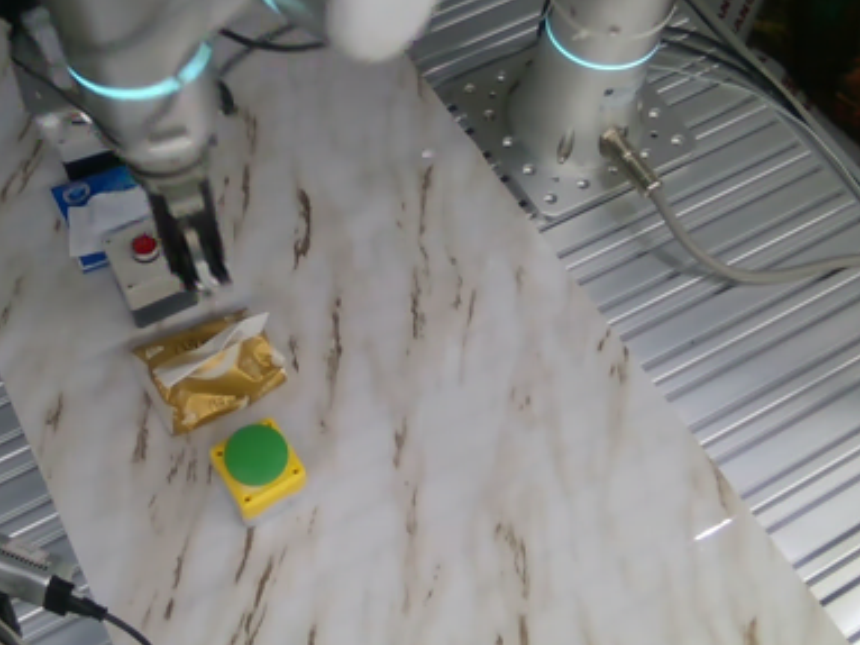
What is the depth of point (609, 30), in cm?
104.5
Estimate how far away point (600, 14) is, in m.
1.032
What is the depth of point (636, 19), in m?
1.031
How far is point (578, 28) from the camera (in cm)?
106.2
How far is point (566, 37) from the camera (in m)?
1.082
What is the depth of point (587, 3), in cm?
103.1
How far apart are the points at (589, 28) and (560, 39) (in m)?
0.046
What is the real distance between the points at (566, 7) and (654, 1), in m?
0.088
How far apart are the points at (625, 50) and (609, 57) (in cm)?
1.7
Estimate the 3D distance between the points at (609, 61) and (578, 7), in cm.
7.4
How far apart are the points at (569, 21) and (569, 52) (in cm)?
3.9
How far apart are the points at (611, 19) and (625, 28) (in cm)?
1.9
